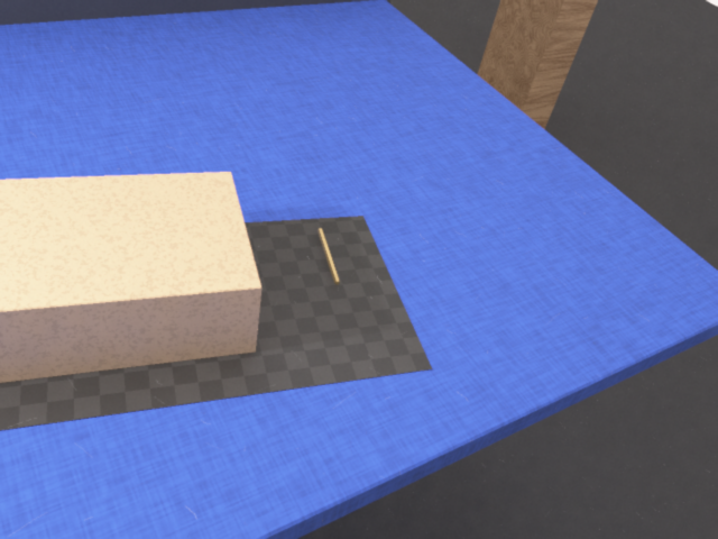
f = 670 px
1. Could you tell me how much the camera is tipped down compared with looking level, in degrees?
43
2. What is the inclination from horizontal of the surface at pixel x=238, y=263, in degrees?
0
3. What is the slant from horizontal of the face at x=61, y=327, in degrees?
90
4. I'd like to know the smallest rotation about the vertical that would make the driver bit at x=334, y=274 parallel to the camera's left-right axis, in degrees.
75
